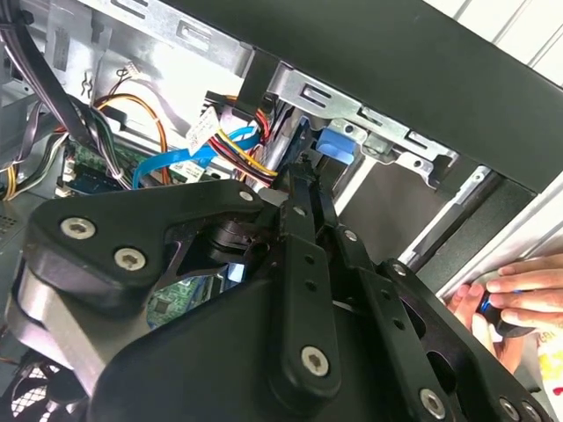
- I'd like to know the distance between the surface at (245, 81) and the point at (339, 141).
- 47 mm
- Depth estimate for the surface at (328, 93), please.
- 129 mm
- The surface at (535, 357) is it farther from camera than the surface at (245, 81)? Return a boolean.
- True
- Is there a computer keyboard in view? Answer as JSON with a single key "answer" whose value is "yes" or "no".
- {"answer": "no"}
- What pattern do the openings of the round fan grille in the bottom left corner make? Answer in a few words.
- Curved slots around a centre
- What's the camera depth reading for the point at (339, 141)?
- 149 mm
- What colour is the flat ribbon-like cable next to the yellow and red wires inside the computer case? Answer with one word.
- Blue
